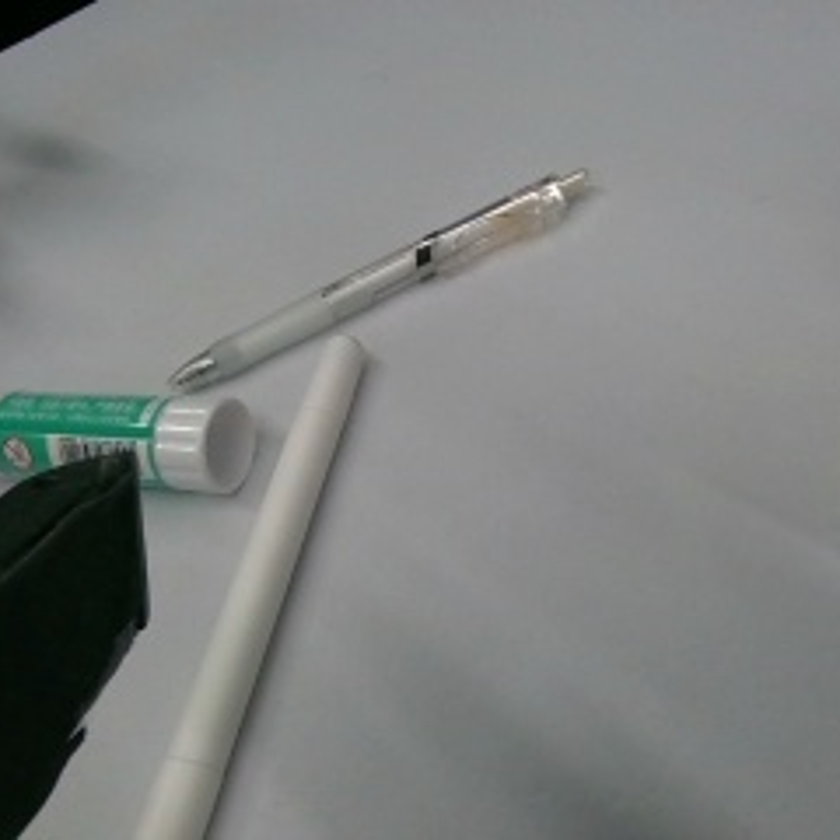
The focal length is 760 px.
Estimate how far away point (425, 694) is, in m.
0.155
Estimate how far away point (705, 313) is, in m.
0.203
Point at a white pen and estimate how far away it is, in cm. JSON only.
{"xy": [519, 215], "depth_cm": 24.1}
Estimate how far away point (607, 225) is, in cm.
23.5
